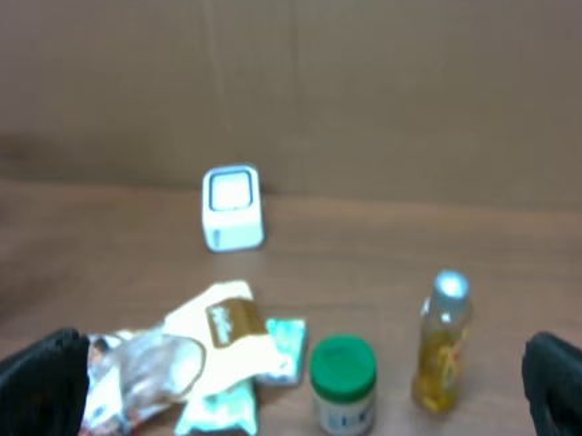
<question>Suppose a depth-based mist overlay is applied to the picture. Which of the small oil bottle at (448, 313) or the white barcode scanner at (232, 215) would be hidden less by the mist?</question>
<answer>The small oil bottle</answer>
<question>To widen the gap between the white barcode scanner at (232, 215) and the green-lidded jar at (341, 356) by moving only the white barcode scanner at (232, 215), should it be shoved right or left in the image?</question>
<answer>Left</answer>
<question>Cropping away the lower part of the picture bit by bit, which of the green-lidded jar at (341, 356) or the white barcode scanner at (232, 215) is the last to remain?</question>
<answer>The white barcode scanner</answer>
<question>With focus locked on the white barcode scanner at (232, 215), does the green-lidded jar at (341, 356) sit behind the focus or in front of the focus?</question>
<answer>In front of the focus</answer>
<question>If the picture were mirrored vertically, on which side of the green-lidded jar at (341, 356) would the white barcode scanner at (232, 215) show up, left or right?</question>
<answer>Left</answer>
